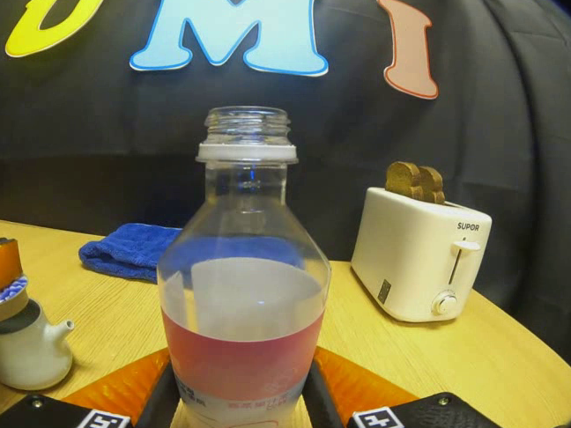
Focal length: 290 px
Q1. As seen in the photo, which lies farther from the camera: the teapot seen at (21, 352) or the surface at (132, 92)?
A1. surface at (132, 92)

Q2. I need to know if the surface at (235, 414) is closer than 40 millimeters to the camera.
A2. No

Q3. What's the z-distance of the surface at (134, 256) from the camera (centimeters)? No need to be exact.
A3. 34

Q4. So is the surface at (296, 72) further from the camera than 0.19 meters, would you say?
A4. Yes

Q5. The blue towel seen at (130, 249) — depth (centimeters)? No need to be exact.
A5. 36

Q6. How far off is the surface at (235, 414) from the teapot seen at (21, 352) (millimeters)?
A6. 160

